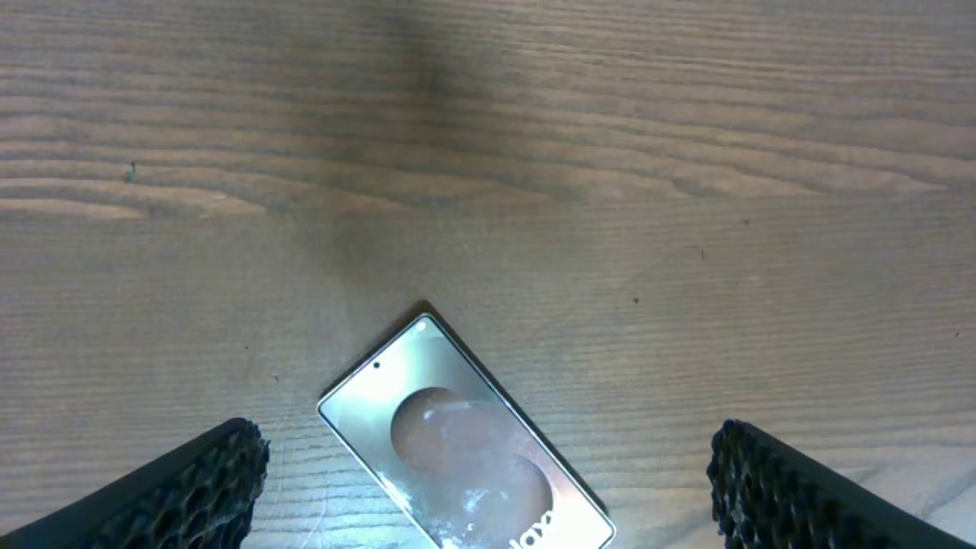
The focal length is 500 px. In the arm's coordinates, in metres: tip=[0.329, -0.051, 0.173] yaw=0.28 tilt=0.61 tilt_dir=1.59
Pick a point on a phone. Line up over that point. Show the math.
Phone: at (421, 414)
Where the gripper would land: (432, 380)
Error right in the picture ≈ -0.005 m
Error up in the picture ≈ -0.017 m
Picture right, in the arm's axes = (cos(yaw), sin(yaw)) = (cos(0.28), sin(0.28)) = (0.961, 0.276)
Picture up, in the arm's axes = (-sin(yaw), cos(yaw)) = (-0.276, 0.961)
Move = error right × picture right + error up × picture up = -0.005 × (0.961, 0.276) + (-0.017) × (-0.276, 0.961) = (0.000, -0.018) m
Target = tip + move = (0.329, -0.051) + (0.000, -0.018) = (0.329, -0.069) m
Length of the move = √(0.000² + (-0.018)²) = 0.018 m
Lined up before the move (within 0.02 m)? 0.018 < 0.02, so yes
